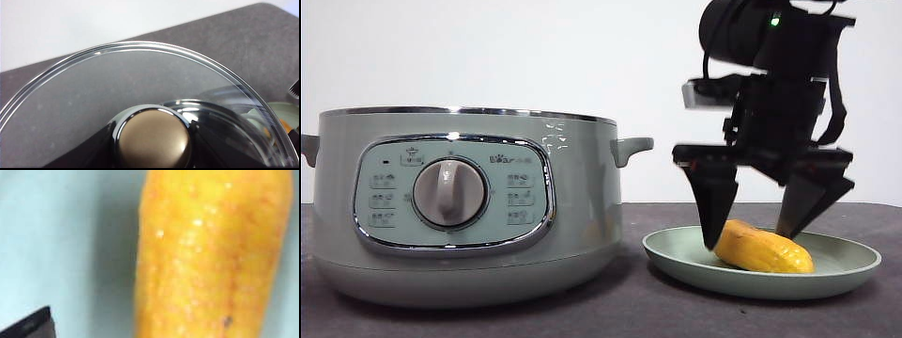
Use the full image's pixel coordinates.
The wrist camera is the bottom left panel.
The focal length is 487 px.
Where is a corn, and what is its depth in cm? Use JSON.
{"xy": [208, 293], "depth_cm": 11.6}
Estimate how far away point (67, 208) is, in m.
0.151
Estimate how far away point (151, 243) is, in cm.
12.0
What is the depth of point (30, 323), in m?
0.112
